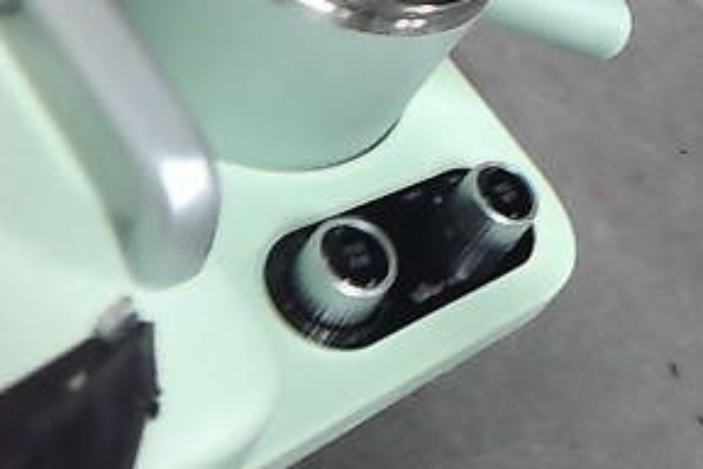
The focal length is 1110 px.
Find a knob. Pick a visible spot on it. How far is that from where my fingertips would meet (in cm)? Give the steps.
Where the fingertips would meet: at (508, 345), depth ~ 12.3 cm
Knob: at (342, 274), depth ~ 38.8 cm
Ahead = object depth - fingertip depth = 38.8 - 12.3 = 26.5 cm
Right of the fingertips ~ -5.6 cm
Down from the fingertips ~ 3.9 cm
Distance = sqrt(ahead**2 + right**2 + down**2) = sqrt(26.5**2 + (-5.6)**2 + 3.9**2) = 27.4 cm
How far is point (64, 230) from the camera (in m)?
0.319
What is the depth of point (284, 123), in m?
0.405
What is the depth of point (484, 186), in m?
0.456
